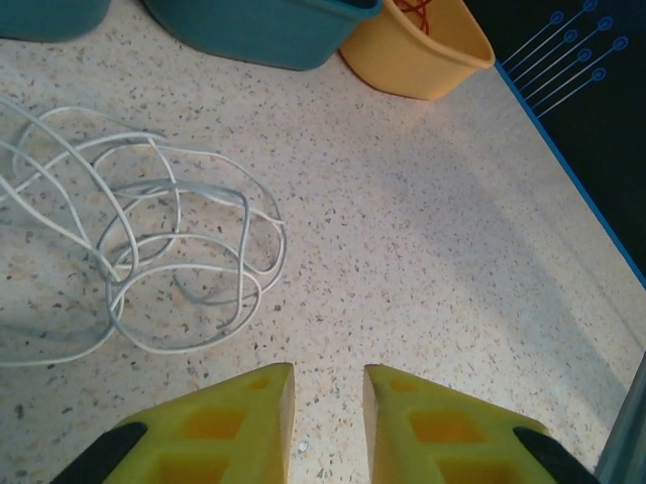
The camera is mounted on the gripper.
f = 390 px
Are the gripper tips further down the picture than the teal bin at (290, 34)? Yes.
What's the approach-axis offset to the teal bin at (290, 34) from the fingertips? Something like 8.3 in.
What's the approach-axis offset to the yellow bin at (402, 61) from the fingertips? Something like 11.1 in.
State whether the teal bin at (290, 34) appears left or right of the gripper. Left, judging by the image.
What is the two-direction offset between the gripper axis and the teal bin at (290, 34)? You'd move 1.0 in left and 3.0 in up.
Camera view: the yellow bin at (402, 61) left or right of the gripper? Right!
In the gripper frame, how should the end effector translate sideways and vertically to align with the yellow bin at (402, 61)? You'd move 2.3 in right and 2.3 in up.
